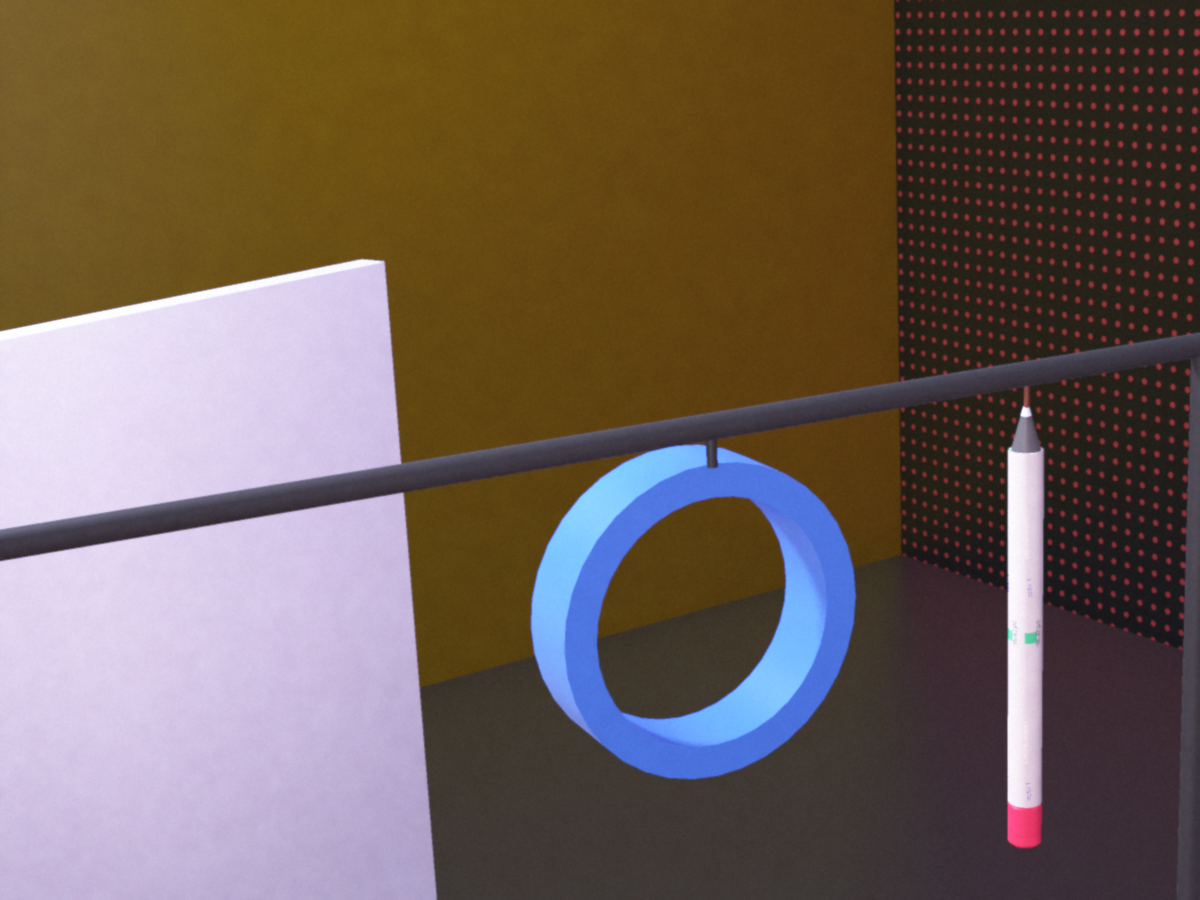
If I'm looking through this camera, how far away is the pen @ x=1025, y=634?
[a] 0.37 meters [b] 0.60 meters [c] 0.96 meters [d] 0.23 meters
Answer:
b
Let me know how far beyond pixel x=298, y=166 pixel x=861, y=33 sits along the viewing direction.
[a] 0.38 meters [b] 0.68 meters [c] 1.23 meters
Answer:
b
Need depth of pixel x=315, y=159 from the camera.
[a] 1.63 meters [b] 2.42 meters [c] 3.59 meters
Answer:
c
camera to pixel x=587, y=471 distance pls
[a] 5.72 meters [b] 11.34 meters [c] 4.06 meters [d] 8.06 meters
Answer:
c
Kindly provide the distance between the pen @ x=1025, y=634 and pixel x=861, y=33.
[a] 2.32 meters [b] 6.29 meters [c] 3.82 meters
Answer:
c
